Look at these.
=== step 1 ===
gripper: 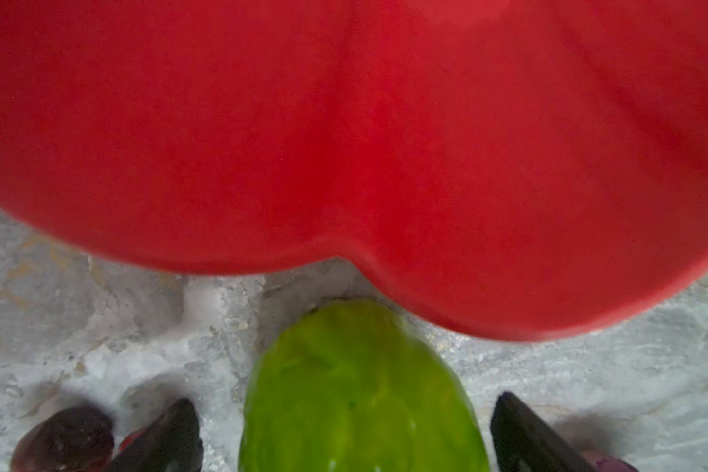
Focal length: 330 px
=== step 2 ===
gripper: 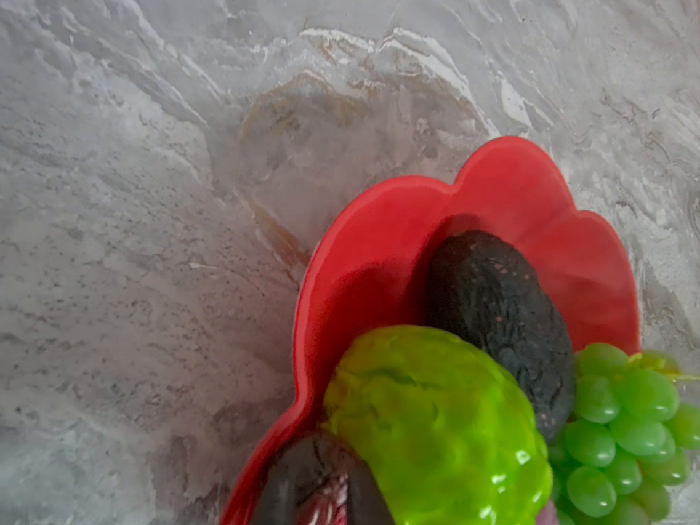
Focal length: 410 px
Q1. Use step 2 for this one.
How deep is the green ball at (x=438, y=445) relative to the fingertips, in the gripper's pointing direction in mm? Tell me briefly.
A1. Approximately 19 millimeters.

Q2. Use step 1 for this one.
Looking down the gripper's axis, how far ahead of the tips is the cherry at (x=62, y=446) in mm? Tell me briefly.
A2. It's 5 millimeters.

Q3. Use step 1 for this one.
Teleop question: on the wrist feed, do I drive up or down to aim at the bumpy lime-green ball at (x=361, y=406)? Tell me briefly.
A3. Shift up.

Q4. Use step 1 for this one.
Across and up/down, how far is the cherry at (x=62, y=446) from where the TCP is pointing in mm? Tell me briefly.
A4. Jog 91 millimeters left and 20 millimeters down.

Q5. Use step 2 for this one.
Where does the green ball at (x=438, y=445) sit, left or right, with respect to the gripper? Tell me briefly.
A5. Confirmed: right.

